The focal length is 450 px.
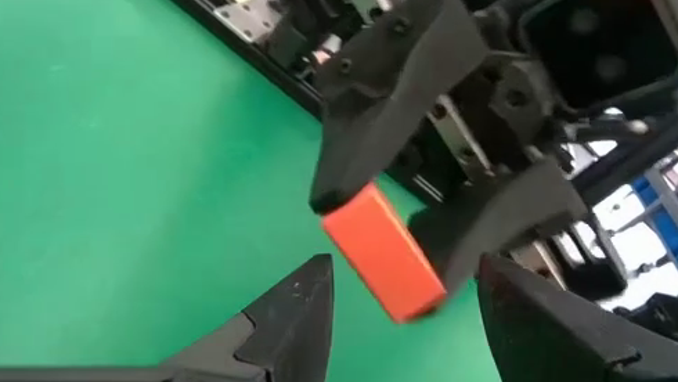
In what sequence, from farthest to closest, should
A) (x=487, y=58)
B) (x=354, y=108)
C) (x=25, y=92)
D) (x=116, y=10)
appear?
(x=116, y=10), (x=25, y=92), (x=487, y=58), (x=354, y=108)

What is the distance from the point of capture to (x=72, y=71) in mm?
343

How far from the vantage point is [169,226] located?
30.3cm

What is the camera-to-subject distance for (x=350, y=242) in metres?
0.106

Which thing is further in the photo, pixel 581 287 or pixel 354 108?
pixel 581 287

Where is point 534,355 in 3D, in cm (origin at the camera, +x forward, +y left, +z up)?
(7.3, -3.3, -2.8)

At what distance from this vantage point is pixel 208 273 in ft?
0.977

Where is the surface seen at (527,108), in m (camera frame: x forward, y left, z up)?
(0.161, -0.069, 0.030)

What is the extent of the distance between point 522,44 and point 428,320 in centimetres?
29.5

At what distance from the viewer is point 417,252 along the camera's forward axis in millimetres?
107

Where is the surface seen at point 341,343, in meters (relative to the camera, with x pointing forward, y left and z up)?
(0.324, -0.002, -0.111)

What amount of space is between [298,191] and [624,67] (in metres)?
0.299

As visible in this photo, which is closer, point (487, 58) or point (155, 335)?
point (487, 58)

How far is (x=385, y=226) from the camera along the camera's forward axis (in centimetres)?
10.5

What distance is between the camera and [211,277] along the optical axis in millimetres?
296

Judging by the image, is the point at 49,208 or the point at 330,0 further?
the point at 49,208

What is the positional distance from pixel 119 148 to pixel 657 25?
315mm

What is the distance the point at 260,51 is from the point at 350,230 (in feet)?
1.442

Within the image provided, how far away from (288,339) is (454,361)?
0.358m

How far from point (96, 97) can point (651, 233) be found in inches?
162.35

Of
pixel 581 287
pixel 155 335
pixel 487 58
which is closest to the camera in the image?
pixel 487 58

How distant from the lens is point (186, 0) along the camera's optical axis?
498mm

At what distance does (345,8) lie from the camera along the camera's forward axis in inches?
6.96
